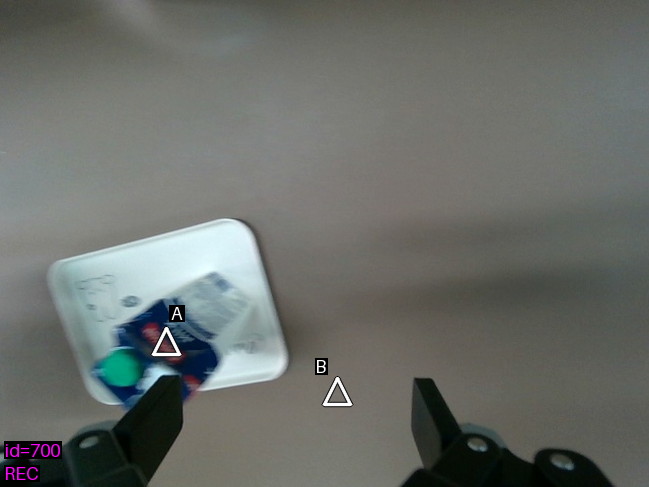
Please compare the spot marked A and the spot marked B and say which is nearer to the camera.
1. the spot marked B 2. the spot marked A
2. the spot marked A
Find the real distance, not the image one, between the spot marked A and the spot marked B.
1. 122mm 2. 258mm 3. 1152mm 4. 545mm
2. 258mm
